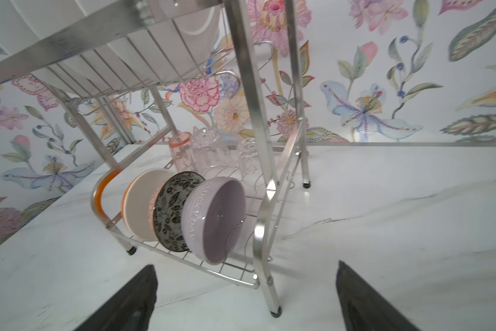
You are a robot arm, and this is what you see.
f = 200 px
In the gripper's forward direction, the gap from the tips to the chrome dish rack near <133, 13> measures 7 cm.
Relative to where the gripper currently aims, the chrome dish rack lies 6 cm left and 11 cm up.
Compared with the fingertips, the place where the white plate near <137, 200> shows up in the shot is higher.
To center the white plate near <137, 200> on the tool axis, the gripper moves 17 cm left and 10 cm down.
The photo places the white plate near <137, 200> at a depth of 31 cm.
